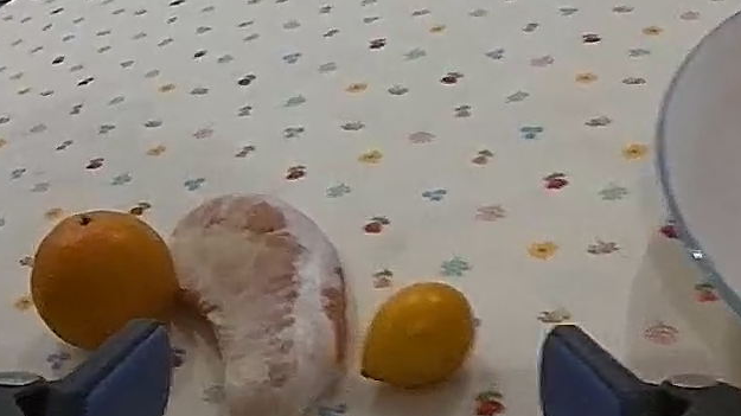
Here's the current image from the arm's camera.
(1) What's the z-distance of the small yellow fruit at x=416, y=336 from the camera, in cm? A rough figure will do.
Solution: 20
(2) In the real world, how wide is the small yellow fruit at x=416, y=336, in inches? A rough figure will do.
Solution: 1
